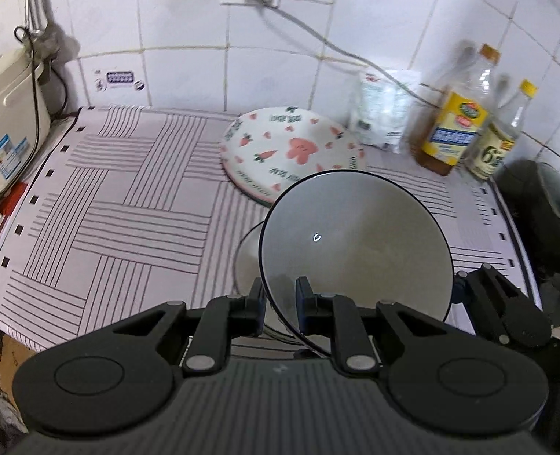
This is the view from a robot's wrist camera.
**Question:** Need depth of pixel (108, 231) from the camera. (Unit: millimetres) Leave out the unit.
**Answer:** 298

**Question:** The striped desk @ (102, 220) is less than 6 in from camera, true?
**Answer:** nope

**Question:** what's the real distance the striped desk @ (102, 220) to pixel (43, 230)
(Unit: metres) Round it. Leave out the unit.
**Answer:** 0.11

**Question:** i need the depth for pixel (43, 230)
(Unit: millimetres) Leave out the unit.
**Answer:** 278

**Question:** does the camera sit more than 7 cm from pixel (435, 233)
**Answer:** yep

